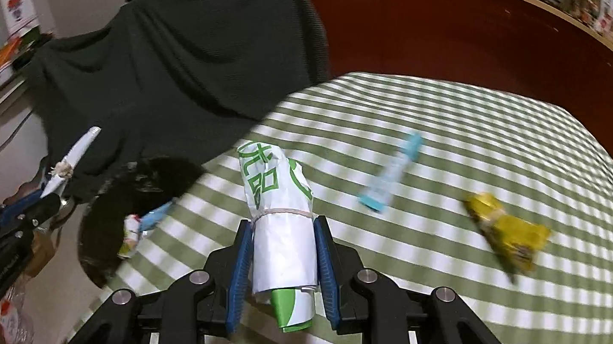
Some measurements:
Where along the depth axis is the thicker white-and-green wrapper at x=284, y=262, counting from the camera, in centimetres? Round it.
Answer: 9 cm
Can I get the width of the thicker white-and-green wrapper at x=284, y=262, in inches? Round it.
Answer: 1 in
